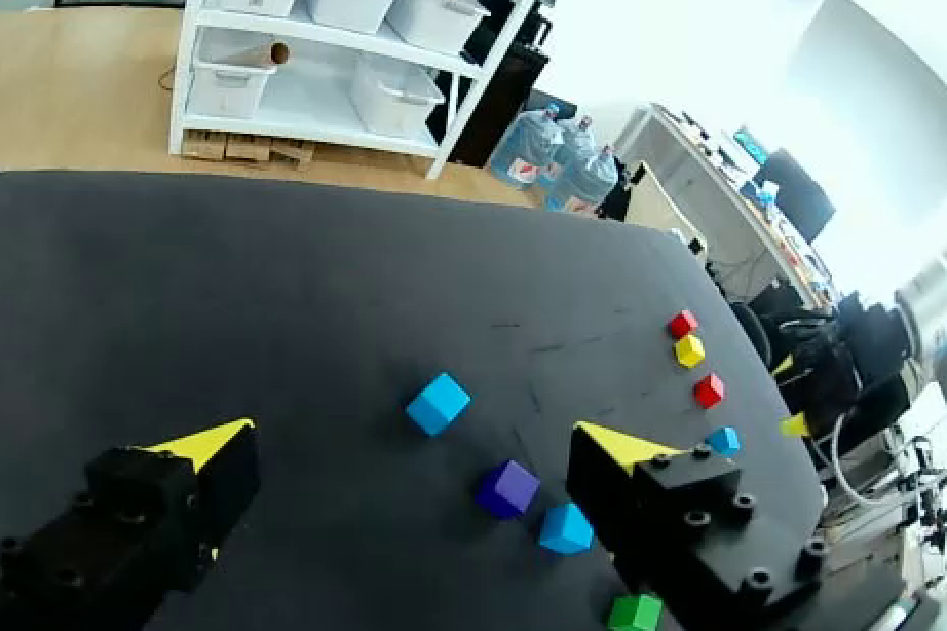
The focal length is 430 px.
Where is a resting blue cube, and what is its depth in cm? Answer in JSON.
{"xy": [444, 399], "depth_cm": 29.5}
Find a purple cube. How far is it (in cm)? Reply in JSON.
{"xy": [508, 488], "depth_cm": 26.5}
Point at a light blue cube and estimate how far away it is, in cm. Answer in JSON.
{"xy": [567, 533], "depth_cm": 25.2}
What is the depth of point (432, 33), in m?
1.387
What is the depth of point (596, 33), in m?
1.951
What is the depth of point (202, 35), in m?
1.274
